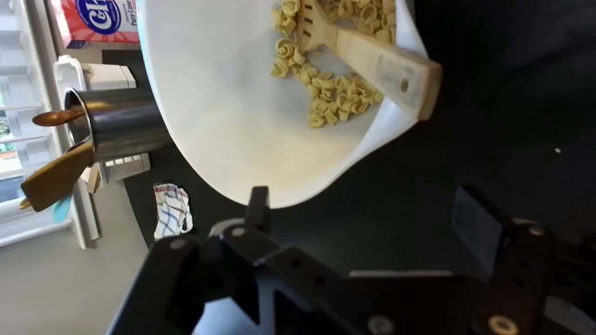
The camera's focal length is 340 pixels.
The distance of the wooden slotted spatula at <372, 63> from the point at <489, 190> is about 17.5 cm.
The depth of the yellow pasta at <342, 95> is 37.2 cm.
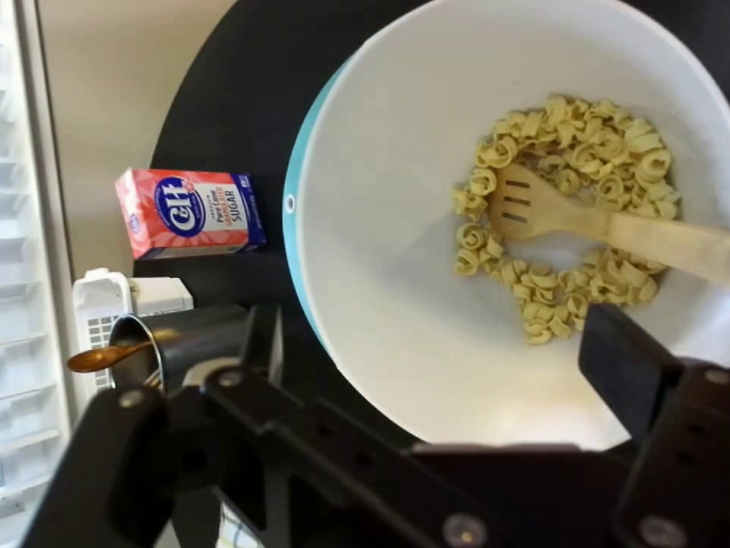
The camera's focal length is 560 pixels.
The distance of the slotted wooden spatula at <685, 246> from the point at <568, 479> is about 25.7 cm.
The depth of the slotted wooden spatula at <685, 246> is 30.5 cm.
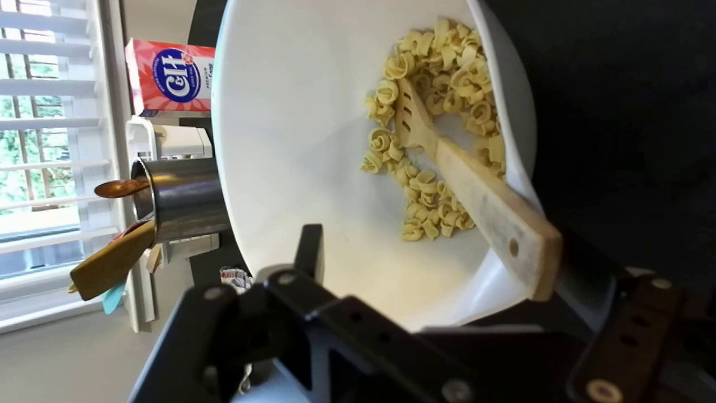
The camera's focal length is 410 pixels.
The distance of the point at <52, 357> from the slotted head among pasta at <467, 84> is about 112.6 cm.
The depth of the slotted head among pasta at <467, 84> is 31.1 cm.
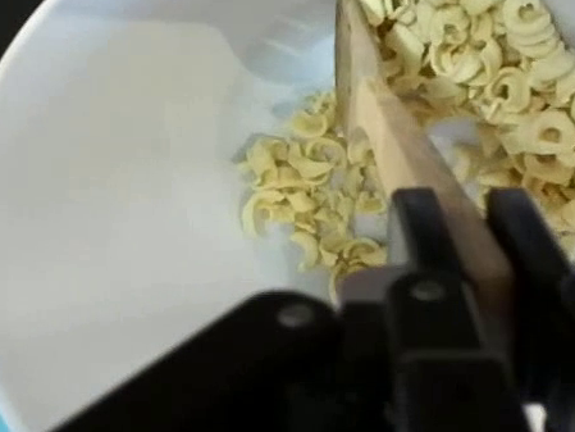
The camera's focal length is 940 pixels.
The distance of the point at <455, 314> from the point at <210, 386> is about 3.5 cm.
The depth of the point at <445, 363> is 10.4 cm.
